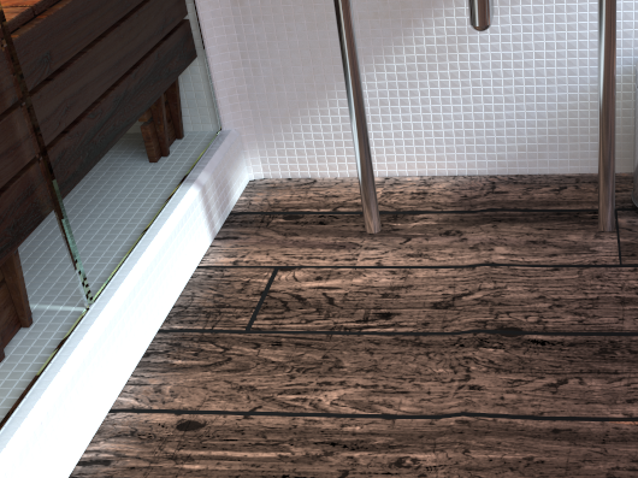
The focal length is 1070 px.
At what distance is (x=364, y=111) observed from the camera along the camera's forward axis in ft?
5.85

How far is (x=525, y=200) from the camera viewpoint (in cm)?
204

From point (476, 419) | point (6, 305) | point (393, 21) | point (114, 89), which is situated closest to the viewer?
point (6, 305)

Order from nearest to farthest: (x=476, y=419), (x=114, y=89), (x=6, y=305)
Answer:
(x=6, y=305), (x=476, y=419), (x=114, y=89)

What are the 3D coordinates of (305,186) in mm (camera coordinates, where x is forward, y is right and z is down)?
(2212, -27, -110)

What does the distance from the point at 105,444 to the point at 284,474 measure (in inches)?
10.8

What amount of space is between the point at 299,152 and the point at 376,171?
0.16m

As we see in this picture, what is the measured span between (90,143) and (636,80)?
3.03 ft

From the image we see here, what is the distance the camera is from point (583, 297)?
171 centimetres

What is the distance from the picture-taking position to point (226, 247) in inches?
79.2

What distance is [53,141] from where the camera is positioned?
1499 millimetres

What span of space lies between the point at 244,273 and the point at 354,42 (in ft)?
1.53

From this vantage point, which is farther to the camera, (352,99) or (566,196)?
(566,196)

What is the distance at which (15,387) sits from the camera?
1.41 m

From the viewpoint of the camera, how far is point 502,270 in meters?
1.82

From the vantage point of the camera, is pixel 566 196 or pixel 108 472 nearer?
pixel 108 472

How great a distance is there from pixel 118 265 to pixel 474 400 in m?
0.59

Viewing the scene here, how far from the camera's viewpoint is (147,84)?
1.81m

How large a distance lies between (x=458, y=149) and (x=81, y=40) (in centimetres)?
84

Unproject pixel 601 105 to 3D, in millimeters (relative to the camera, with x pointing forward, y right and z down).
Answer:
(1686, 456, -216)

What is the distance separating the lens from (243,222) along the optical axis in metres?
2.10

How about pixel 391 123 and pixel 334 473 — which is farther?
pixel 391 123

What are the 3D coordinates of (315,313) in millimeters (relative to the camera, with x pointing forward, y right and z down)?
(1770, -4, 122)
